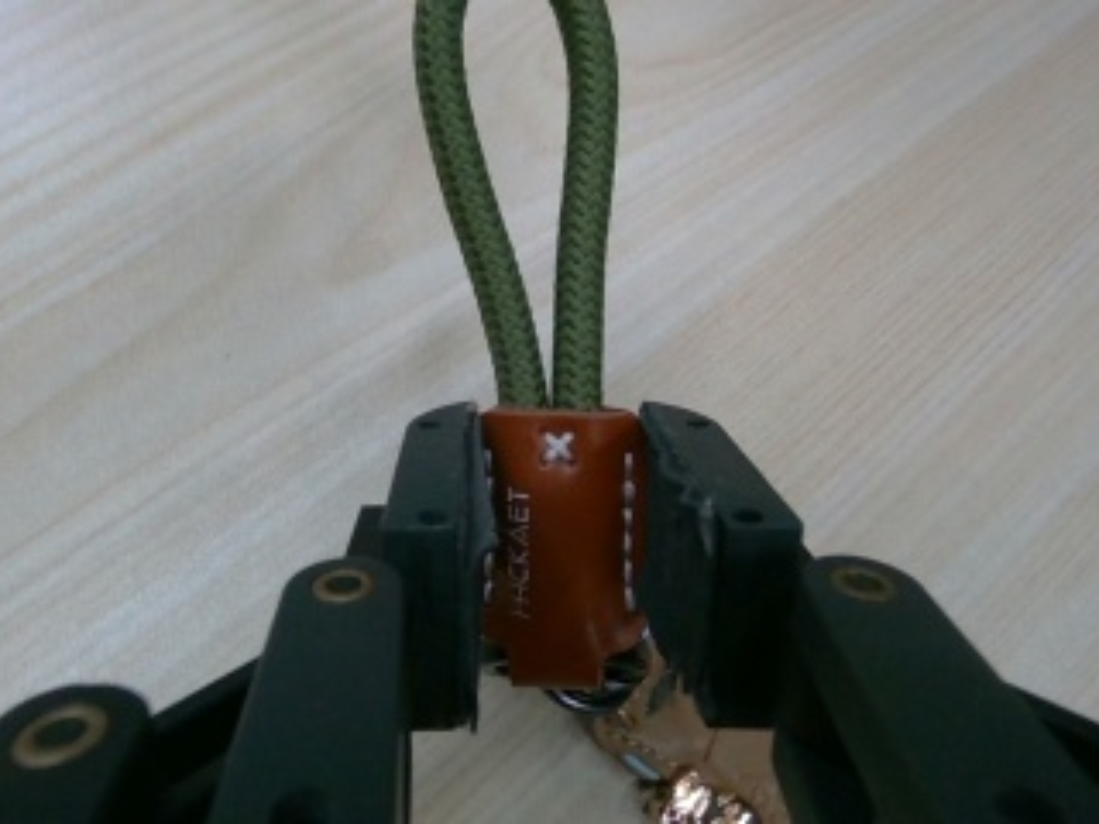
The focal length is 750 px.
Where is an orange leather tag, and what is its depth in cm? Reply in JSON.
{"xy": [564, 454], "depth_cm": 8.6}
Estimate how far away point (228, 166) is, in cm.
16.4
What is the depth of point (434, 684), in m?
0.07
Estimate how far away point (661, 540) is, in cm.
8.3
